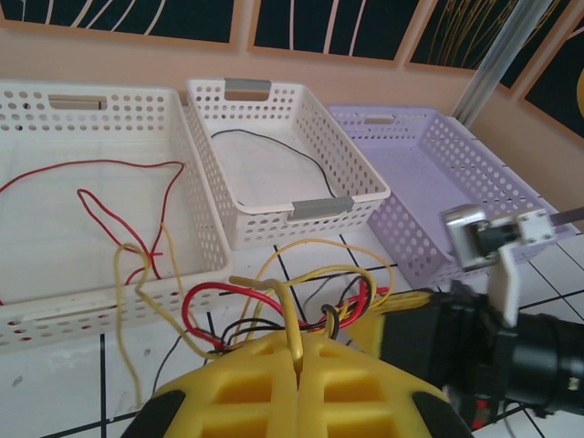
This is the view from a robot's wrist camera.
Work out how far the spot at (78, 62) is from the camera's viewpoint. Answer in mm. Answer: Its depth is about 543 millimeters.
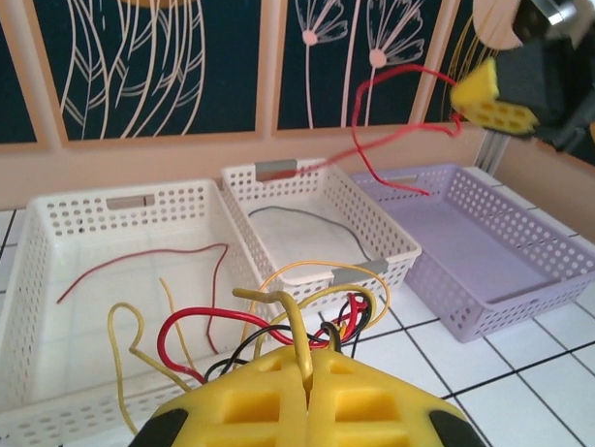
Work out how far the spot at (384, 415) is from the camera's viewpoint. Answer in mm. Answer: Its depth is about 71 millimeters.
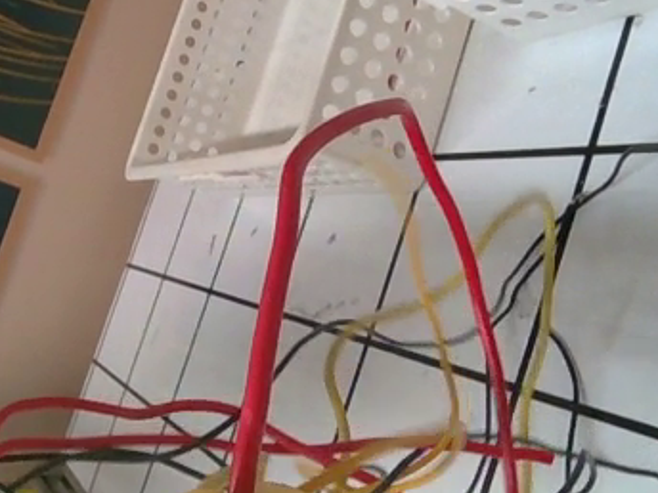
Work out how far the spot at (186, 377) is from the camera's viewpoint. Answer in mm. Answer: Its depth is about 544 millimeters.
